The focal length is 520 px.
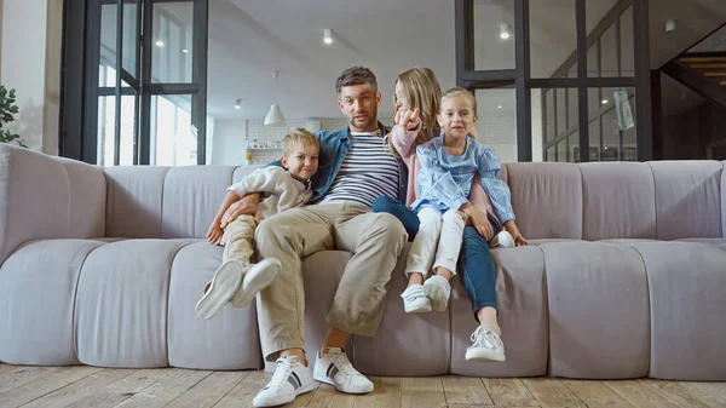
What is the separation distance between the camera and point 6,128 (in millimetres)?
3471

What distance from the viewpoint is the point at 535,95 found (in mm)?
3367

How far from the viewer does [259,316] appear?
54.0 inches

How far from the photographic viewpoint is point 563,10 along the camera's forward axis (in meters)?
3.40

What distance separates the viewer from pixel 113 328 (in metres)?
1.52

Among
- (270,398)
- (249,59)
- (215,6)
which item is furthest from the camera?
(249,59)

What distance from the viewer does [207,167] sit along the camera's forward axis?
7.55ft

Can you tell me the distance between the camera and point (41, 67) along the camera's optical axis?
11.5 ft

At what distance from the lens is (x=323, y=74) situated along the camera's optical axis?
671 centimetres

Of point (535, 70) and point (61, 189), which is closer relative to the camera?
point (61, 189)

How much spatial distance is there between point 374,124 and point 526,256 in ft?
2.54

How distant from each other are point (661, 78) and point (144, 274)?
6933 millimetres

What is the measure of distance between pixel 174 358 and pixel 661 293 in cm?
138

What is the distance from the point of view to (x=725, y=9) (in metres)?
4.55

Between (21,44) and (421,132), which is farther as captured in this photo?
(21,44)

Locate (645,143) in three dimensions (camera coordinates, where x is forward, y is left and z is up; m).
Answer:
(3.19, -1.75, 0.37)

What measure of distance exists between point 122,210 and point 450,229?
1.49 meters

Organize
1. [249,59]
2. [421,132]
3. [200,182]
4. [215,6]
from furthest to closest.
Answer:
1. [249,59]
2. [215,6]
3. [200,182]
4. [421,132]

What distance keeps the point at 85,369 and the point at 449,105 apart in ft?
4.62

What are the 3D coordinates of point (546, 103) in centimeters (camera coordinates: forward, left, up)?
(340, -121, 66)

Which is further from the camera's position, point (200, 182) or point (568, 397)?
point (200, 182)

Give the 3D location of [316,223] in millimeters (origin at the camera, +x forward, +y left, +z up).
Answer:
(1576, 142, -59)

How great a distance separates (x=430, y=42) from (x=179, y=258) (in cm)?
468
